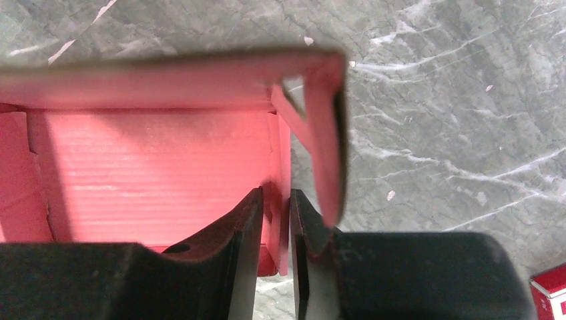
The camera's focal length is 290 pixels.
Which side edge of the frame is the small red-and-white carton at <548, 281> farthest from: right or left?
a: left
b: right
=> a
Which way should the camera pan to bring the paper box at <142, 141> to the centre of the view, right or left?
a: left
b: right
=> a
